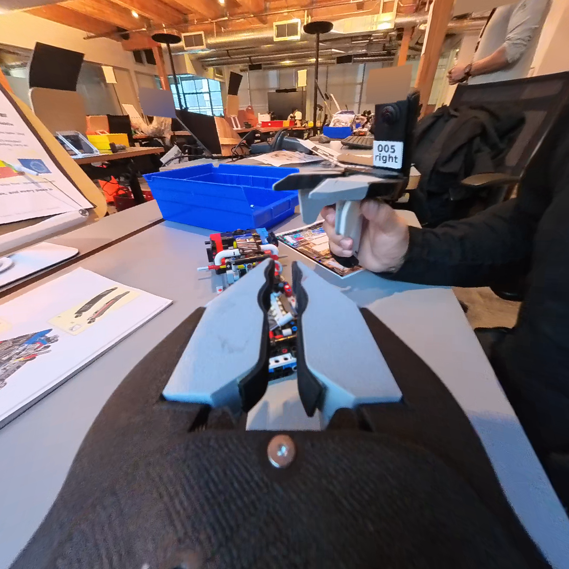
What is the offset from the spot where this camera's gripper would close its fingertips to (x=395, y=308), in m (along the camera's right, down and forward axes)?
(0.134, 0.044, 0.134)

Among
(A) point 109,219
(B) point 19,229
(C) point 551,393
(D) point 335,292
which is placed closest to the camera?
(D) point 335,292

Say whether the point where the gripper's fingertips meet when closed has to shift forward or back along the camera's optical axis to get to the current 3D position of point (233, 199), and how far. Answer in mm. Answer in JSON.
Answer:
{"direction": "forward", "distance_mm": 279}

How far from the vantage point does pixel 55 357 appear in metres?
0.230

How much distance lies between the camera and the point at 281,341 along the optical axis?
0.202m

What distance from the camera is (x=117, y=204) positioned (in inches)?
97.55

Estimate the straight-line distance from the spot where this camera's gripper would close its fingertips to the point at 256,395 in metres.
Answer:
0.093

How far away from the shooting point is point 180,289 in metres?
0.330

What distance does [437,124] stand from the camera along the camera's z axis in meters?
0.988

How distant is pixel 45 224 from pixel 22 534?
0.360m

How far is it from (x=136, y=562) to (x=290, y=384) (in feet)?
0.581

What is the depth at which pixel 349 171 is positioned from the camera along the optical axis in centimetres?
29.1

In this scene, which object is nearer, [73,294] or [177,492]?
[177,492]

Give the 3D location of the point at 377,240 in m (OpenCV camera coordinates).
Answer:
(0.116, -0.055, 0.296)

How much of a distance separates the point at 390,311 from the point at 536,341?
12.0 cm

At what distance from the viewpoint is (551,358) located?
180 mm

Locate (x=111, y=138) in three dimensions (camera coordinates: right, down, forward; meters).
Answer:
(-1.413, -1.195, 1.951)

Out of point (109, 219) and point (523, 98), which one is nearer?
point (109, 219)

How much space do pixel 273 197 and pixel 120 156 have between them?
1696 mm

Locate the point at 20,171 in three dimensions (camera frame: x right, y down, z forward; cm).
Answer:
(-38.6, -16.5, 34.8)

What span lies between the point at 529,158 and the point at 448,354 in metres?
1.150

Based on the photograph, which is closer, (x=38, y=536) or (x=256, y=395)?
(x=38, y=536)

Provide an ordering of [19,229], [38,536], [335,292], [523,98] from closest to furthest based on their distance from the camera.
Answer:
1. [38,536]
2. [335,292]
3. [19,229]
4. [523,98]

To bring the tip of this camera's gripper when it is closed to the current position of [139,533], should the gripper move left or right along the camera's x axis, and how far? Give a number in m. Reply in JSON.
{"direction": "left", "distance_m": 0.024}

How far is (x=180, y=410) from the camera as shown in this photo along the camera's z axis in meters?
0.061

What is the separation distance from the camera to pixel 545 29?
3.566 metres

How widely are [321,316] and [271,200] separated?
1.904 feet
